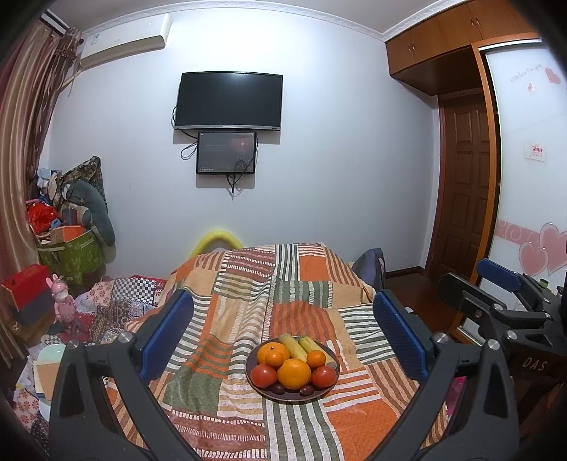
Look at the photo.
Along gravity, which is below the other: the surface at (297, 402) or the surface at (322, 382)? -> It's the surface at (297, 402).
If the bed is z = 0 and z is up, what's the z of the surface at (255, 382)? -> It's 1.1 in up.
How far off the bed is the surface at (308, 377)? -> Its height is 1.4 in.
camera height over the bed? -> The camera is at 15.0 in.
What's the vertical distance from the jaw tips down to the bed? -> The tips are 12.4 in up.
